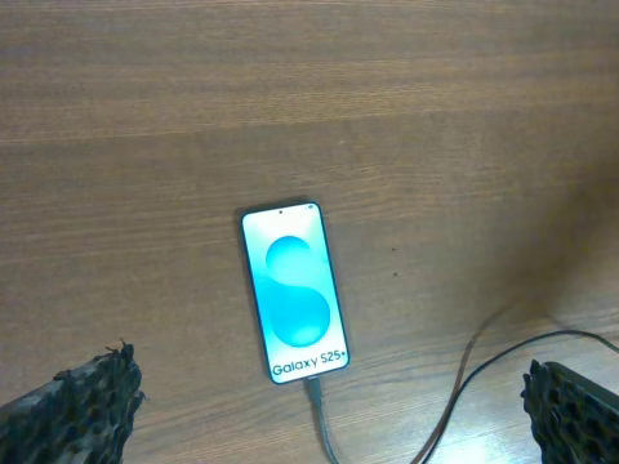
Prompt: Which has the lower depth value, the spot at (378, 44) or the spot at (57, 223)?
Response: spot at (57, 223)

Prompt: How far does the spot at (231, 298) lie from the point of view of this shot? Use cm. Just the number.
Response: 38.5

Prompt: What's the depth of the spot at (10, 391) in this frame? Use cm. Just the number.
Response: 35.0

